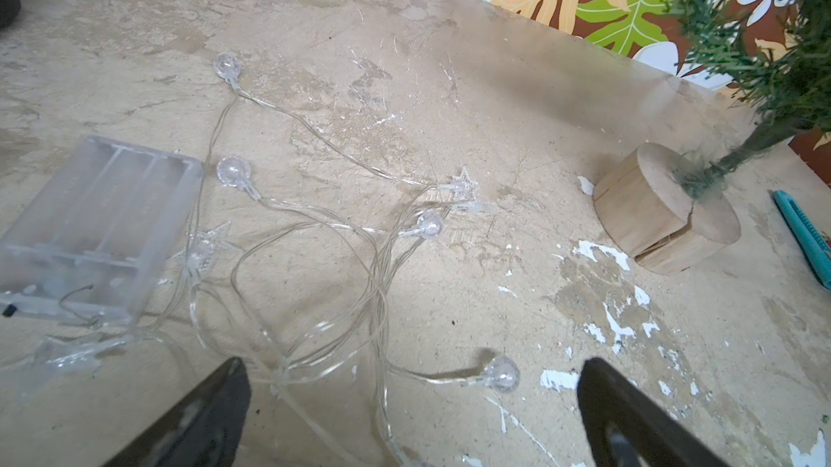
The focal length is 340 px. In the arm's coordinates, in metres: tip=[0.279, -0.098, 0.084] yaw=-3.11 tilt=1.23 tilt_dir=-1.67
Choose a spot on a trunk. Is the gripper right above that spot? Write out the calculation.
Trunk: pixel (770, 133)
Going straight down, the gripper lands at: (356, 426)
Gap right in the picture: about 0.230 m
Gap up in the picture: about 0.145 m
Picture right, in the arm's axes = (cos(yaw), sin(yaw)) = (cos(-3.11), sin(-3.11)) = (-1.000, -0.032)
Picture up, in the arm's axes = (-sin(yaw), cos(yaw)) = (0.032, -1.000)
Move = gap right * picture right + gap up * picture up = 0.230 * (-1.000, -0.032) + 0.145 * (0.032, -1.000) = (-0.225, -0.152) m
New position = tip + move = (0.279, -0.098) + (-0.225, -0.152) = (0.054, -0.250) m
Length of the move = sqrt((-0.225)^2 + (-0.152)^2) = 0.272 m
Lined up (within 0.02 m)? 0.272 >= 0.02, so no
